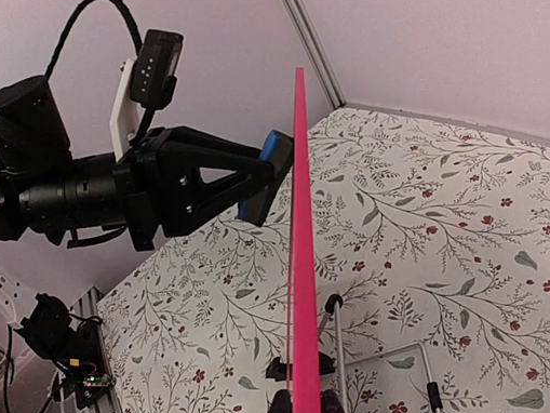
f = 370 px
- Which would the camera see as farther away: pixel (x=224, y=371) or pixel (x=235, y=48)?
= pixel (x=235, y=48)
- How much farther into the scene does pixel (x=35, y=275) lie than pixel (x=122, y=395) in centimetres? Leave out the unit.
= 20.8
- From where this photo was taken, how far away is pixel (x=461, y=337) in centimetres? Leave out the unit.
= 31.4
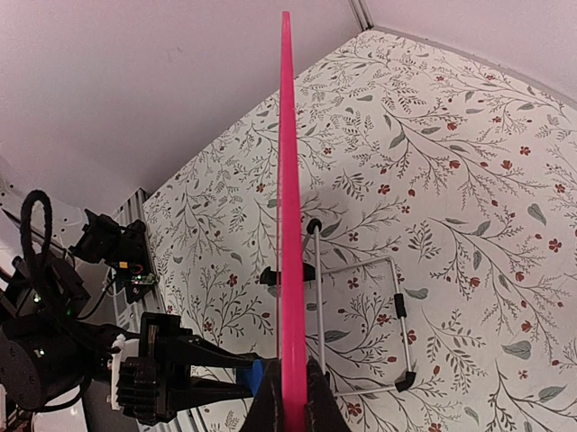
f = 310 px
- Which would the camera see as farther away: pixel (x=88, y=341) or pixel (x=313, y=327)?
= pixel (x=313, y=327)
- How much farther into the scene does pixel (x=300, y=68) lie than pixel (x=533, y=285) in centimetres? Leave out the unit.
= 47.2
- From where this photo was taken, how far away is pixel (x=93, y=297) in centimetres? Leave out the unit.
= 57.3
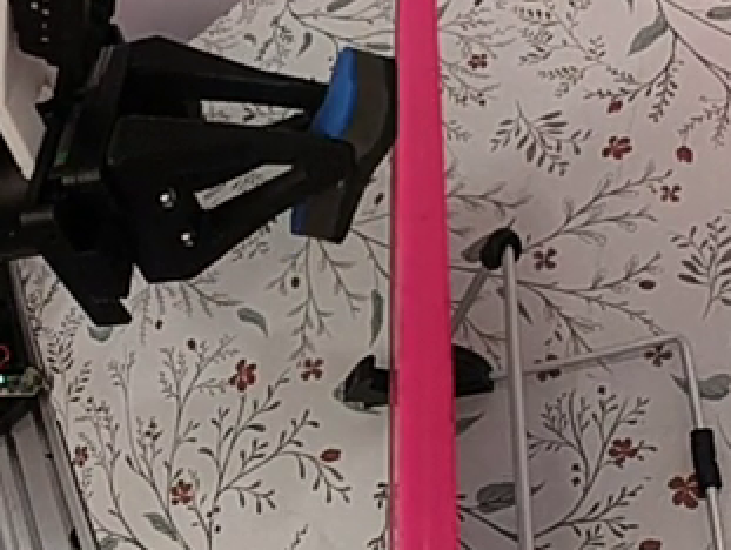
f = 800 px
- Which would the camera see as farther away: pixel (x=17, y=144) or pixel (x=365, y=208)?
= pixel (x=365, y=208)
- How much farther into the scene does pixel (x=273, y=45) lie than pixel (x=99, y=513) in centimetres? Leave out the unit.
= 17.0
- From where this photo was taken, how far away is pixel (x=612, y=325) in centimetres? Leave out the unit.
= 37.5
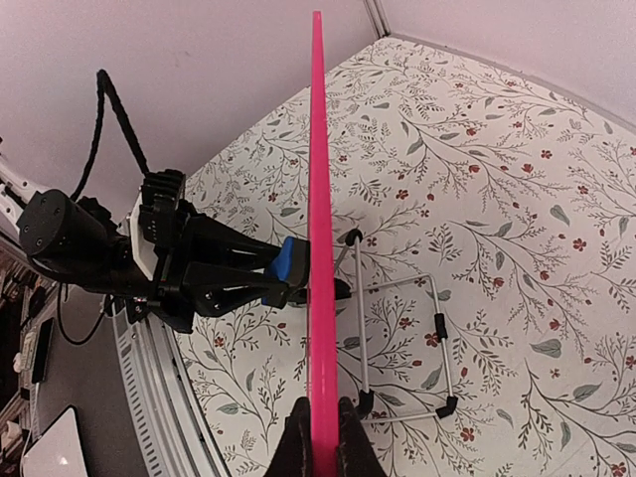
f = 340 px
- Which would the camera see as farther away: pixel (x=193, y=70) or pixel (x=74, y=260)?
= pixel (x=193, y=70)
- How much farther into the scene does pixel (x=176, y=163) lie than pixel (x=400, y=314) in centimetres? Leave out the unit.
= 35.5
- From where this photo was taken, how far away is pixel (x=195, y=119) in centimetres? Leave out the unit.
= 67.5
